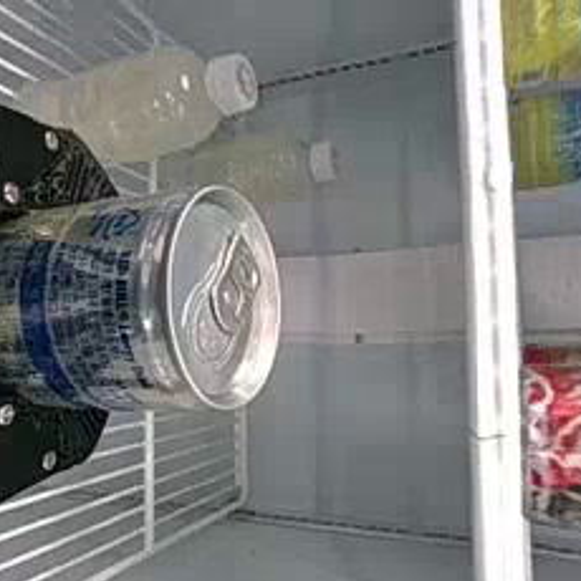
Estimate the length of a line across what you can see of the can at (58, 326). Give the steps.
Real size ~ 4.7 cm
Opposite edges: (58, 210), (58, 405)
Apparent size = 405 - 210 = 195 px
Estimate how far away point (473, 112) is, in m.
0.194
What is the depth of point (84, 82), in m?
0.320
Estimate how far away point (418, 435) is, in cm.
54.9
